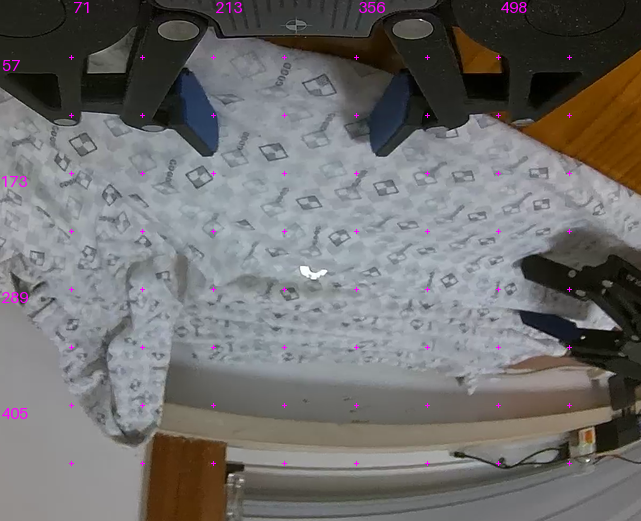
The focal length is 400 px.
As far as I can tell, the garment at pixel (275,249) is 23.4 cm from the camera.
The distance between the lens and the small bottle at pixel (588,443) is 53.4 cm.
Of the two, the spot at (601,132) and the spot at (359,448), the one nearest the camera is the spot at (601,132).
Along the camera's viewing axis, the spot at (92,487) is 28.7 cm out.
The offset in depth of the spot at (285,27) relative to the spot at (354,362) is -37.1 cm.
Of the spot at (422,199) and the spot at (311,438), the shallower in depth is the spot at (422,199).
